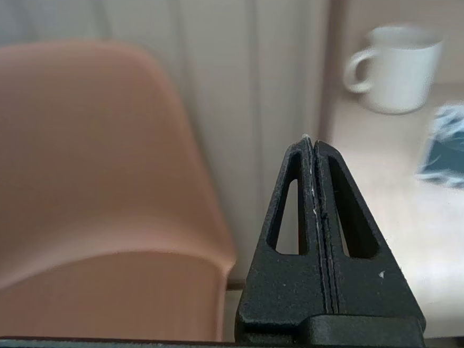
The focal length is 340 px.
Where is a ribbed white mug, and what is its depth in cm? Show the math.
Location: (402, 52)
Edges: (352, 56), (432, 79)
Size in pixels = √((432 - 352)² + (79 - 56)²) = 83 px
Real size ≈ 11.6 cm
Distance = focal length × real size / size in pixels = 340 × 11.6 / 83 = 47.5 cm
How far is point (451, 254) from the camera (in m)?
0.297
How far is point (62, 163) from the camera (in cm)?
50.3
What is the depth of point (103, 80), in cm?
45.4
